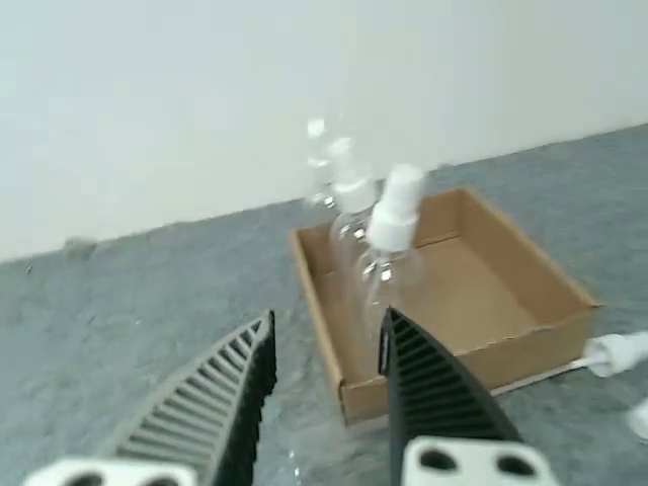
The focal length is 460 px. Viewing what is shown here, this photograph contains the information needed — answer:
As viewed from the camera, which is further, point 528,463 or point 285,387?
point 285,387

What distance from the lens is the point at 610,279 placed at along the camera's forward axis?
318 mm

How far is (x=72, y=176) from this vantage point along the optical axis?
1.558 feet

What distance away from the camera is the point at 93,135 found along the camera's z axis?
1.484ft

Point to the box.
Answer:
[466,304]

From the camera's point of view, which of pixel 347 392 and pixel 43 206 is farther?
pixel 43 206

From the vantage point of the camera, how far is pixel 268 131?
472mm

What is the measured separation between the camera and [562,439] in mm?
229

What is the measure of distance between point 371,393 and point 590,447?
110 millimetres

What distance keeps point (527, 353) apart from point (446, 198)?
0.476 ft

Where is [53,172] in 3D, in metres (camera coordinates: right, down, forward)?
(-0.276, -0.076, 0.471)

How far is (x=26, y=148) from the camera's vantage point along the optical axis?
452 mm

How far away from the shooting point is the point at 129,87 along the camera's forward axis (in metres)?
0.427

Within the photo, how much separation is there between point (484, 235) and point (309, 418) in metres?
0.191

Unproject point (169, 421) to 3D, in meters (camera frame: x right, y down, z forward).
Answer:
(-0.029, 0.033, 0.086)

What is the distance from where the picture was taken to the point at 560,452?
0.225m

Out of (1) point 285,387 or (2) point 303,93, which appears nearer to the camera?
(1) point 285,387

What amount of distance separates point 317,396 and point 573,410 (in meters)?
0.136
